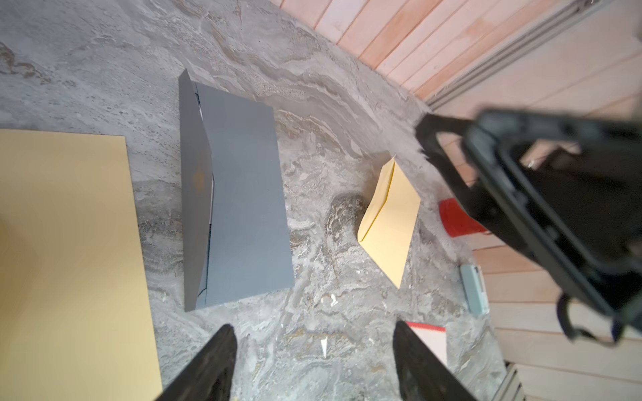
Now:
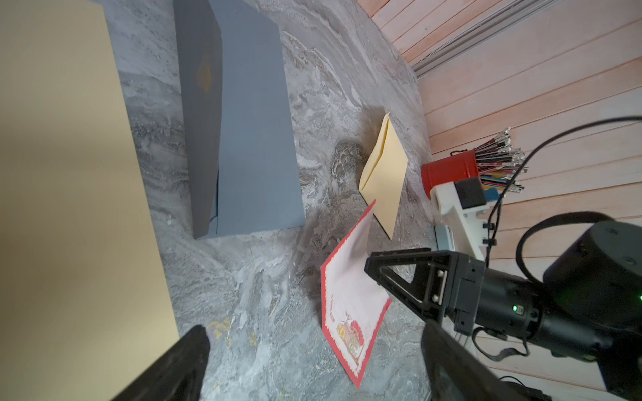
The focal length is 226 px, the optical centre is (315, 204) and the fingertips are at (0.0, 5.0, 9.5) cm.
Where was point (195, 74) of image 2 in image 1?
[191, 178]
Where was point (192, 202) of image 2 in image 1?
[184, 279]
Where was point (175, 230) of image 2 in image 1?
[168, 305]
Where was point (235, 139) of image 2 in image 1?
[227, 217]
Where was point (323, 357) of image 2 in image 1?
out of view
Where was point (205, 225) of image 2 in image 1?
[193, 299]
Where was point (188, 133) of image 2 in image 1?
[184, 221]
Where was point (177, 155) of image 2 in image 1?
[175, 240]
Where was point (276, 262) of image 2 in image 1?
[263, 325]
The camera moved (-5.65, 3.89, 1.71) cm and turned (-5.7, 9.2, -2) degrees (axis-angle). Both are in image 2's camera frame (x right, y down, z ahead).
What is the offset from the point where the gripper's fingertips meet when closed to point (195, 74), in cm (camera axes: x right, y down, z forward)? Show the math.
Same point in image 1: (191, 178)
Lens distortion: small, but non-square pixels can throw off triangulation
Depth: about 16.3 cm
Right of the camera: about -8.7 cm
Down from the camera: about -8.8 cm
Offset = (right, down, depth) - fingertips = (-8.7, -8.8, 16.3) - (0.0, 5.0, 9.5) = (-8.7, -13.8, 6.8) cm
Is that point where the fingertips would close? no
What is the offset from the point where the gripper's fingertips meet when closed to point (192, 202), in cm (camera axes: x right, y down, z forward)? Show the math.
Same point in image 1: (184, 279)
Lens distortion: small
Corrected for the turn = (184, 279) rotated by (5.7, -9.2, 2) degrees = (132, 256)
Shift in x = 132 - 192 = -60 px
Pixels from centre = 132 - 315 = -183 px
Depth = (focal length * move right - pixels from centre * move ahead) / shift = (226 * (-5.65) - (-183) * 1.71) / (-60) = (-1276.9 - (-312.93)) / (-60) = -963.97 / (-60) = 16.1 cm
Right of the camera = (x - centre x) * depth / focal length = (192 - 315) * 16.1 / 226 = -8.8 cm
Down from the camera = (y - centre y) * depth / focal length = (202 - 204) * 16.1 / 226 = -0.1 cm
Offset = (right, down, depth) - fingertips = (-8.8, -0.1, 16.1) - (0.0, 5.0, 9.5) = (-8.8, -5.1, 6.6) cm
Is that point where the fingertips would close? no
